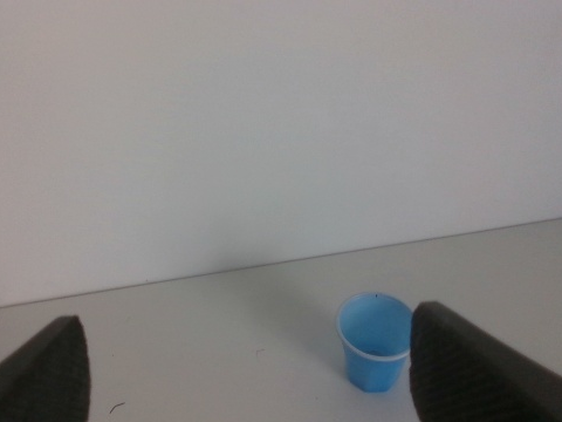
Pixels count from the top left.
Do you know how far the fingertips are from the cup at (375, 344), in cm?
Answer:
From the fingertips, the distance to the cup at (375, 344) comes to 42.0cm.
